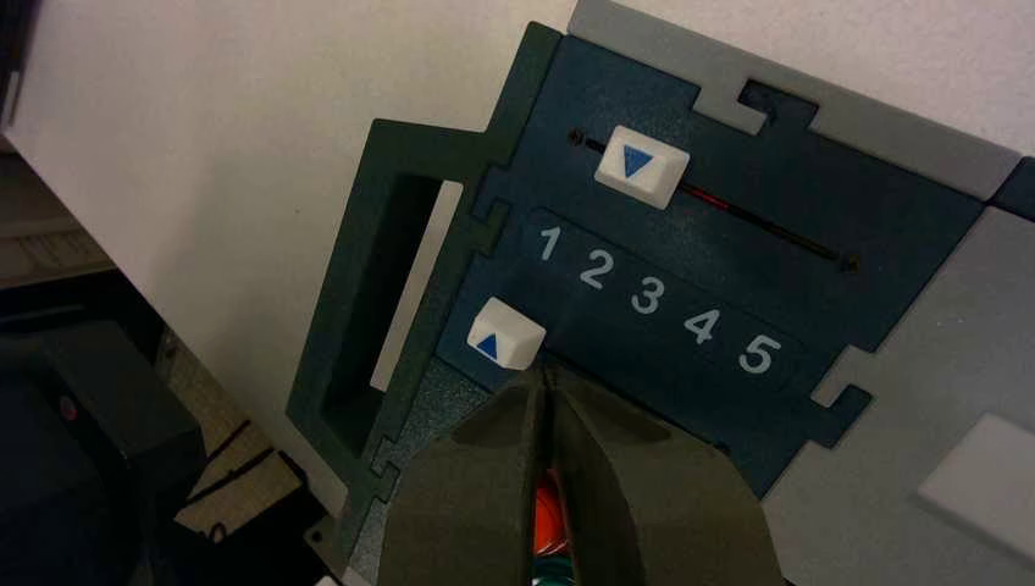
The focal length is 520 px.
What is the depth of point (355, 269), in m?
0.17
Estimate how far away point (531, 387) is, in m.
0.12
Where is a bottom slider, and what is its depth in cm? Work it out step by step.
Location: (507, 333)
Edge pixels: (475, 318), (535, 355)
Size in pixels = √((535 − 475)² + (355 − 318)²) = 70 px
Physical size ≈ 1.9 cm
Distance from the camera = focal length × physical size ÷ size in pixels = 520 × 1.9 ÷ 70 = 14.1 cm
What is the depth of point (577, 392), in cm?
11.4
